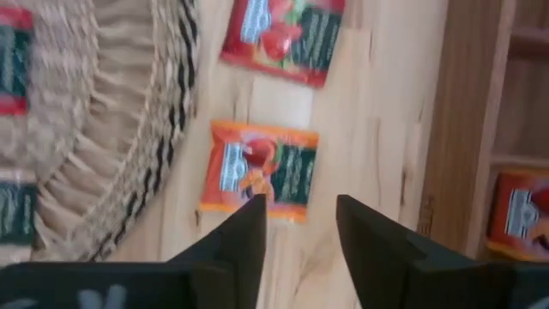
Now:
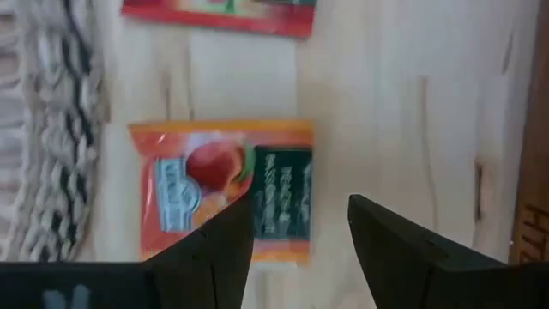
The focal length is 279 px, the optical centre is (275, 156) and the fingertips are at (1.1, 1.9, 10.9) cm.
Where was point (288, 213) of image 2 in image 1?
[297, 188]
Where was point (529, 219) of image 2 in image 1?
[426, 204]
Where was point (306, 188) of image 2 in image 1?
[309, 173]
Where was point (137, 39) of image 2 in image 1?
[224, 73]
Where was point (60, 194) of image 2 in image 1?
[154, 159]
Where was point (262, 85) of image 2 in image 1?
[291, 110]
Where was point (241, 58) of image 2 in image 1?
[282, 93]
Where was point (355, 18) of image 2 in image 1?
[347, 82]
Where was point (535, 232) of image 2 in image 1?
[428, 211]
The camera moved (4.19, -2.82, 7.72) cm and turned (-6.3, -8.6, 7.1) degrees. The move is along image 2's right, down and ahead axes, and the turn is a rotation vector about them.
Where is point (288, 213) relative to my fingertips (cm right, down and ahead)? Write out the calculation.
In image 1: (297, 188)
Lens distortion: small
Without the rotation = (297, 188) rotated by (6.3, 8.6, -7.1) degrees = (342, 152)
Disparity in y = 152 - 213 = -61 px
Pixels from centre = 152 - 156 = -4 px
Depth = (focal length * move down - pixels from centre * move ahead) / disparity = (279 * (-2.82) - (-4) * 7.72) / (-61) = (-786.78 - (-30.88)) / (-61) = -755.9 / (-61) = 12.4 cm
Right of the camera = (x - centre x) * depth / focal length = (288 - 275) * 12.4 / 279 = 0.6 cm
Down from the camera = (y - centre y) * depth / focal length = (213 - 156) * 12.4 / 279 = 2.5 cm
Offset = (right, down, depth) - fingertips = (0.6, 2.5, 12.4) - (1.1, 1.9, 10.9) = (-0.5, 0.6, 1.5) cm
If I closed now, would that point be between the fingertips? maybe
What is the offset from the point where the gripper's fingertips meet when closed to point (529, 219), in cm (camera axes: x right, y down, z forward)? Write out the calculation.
In image 1: (426, 204)
Lens distortion: small
Without the rotation = (426, 204) rotated by (6.3, 8.6, -7.1) degrees = (487, 153)
Disparity in y = 153 - 219 = -66 px
Pixels from centre = 153 - 156 = -3 px
Depth = (focal length * move down - pixels from centre * move ahead) / disparity = (279 * (-2.82) - (-3) * 7.72) / (-66) = (-786.78 - (-23.16)) / (-66) = -763.62 / (-66) = 11.6 cm
Right of the camera ~ 10.7 cm
Down from the camera ~ 2.7 cm
Offset = (right, down, depth) - fingertips = (10.7, 2.7, 11.6) - (1.1, 1.9, 10.9) = (9.6, 0.8, 0.7) cm
If I closed now, would that point be between the fingertips? no
